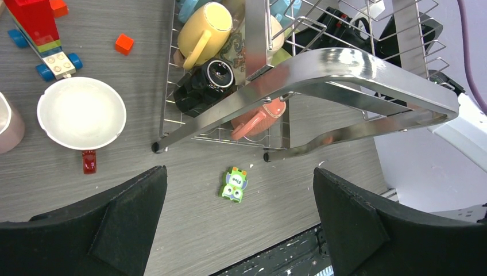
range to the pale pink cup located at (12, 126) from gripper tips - 331 mm
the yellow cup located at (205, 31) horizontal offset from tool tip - left by 63 mm
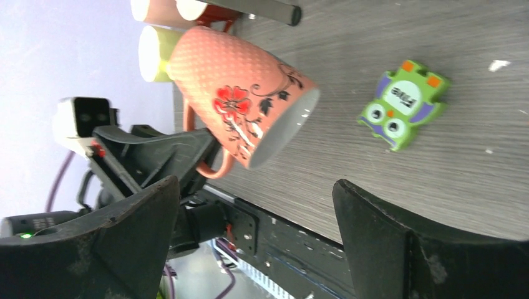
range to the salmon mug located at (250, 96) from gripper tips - 56 mm
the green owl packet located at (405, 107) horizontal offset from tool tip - right by 126 mm
